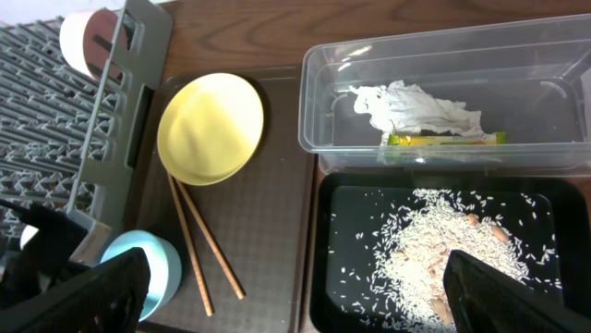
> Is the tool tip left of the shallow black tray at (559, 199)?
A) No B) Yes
B) Yes
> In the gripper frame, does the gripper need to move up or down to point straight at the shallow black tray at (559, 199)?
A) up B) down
B) down
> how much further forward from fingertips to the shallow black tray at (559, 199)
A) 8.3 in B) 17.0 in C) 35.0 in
A) 8.3 in
